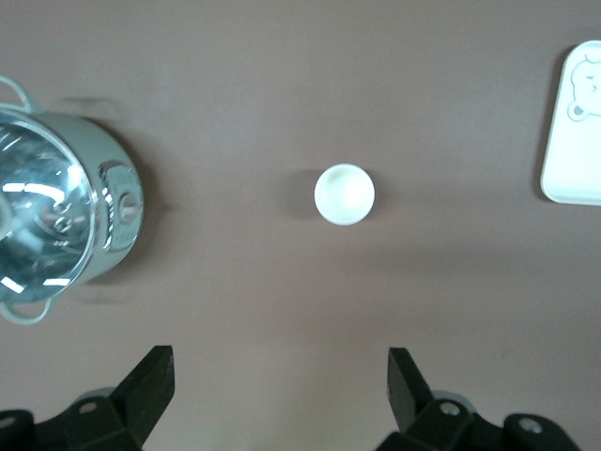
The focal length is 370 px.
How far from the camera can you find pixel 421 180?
547mm

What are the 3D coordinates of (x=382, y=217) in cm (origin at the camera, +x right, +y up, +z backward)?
(12.2, 1.9, -56.0)

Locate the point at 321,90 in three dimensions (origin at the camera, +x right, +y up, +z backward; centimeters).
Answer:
(2.6, 20.1, -52.6)

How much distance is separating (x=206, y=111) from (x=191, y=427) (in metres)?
0.543

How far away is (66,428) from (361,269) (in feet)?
1.658

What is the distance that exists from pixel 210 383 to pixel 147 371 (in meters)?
0.557

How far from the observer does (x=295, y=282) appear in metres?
0.585

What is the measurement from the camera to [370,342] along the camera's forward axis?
0.601 metres

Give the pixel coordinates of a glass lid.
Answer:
[56,225]

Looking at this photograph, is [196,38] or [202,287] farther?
[202,287]

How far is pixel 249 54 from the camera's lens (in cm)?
51.9

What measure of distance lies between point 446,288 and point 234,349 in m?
0.363

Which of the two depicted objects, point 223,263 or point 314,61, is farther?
point 223,263

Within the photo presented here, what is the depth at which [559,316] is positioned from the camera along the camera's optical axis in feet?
1.903

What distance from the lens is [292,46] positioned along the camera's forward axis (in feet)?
1.691

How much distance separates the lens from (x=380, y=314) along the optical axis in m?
0.590

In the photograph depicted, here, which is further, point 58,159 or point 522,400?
point 522,400

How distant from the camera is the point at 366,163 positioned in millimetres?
545
